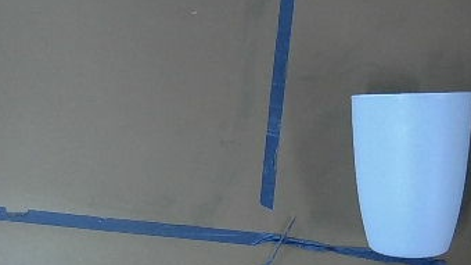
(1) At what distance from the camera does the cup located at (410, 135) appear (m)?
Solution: Its depth is about 0.399m.
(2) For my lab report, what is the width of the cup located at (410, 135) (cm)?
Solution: Around 6.8cm, I'd say.
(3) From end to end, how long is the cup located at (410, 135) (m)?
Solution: 0.105m.
